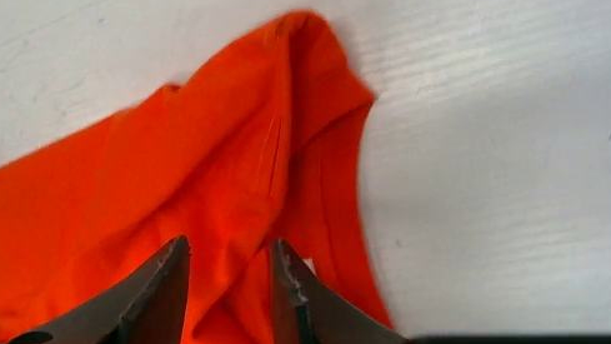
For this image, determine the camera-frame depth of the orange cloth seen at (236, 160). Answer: 224 millimeters
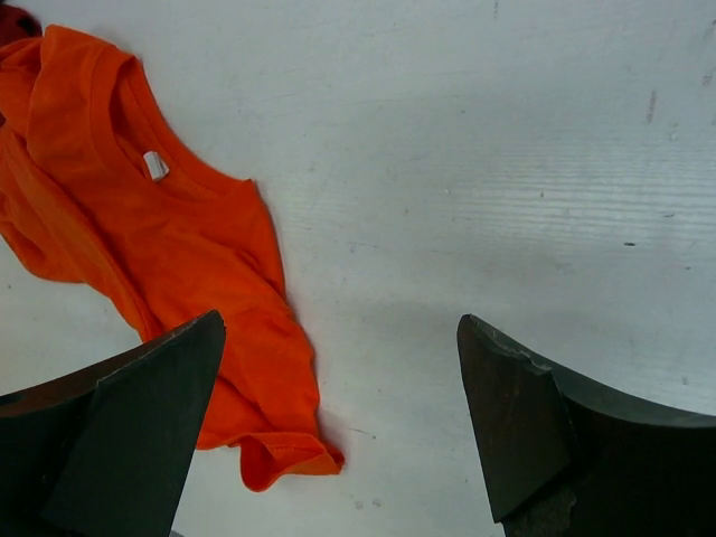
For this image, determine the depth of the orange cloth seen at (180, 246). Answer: 382 millimeters
